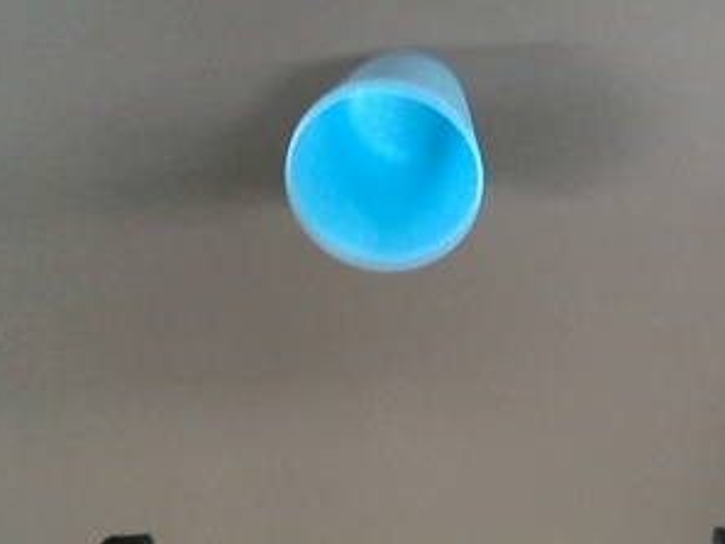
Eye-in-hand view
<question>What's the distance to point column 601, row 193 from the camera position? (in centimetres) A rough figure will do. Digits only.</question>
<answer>44</answer>
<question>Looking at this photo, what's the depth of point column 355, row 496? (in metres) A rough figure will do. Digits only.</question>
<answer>0.56</answer>
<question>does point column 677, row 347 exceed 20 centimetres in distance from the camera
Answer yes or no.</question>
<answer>yes</answer>
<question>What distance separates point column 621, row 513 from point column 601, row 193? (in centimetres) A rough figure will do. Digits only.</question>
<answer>20</answer>
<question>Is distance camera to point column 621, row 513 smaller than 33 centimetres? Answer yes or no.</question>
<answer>no</answer>
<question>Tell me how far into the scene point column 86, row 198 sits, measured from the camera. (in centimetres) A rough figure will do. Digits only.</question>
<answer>49</answer>
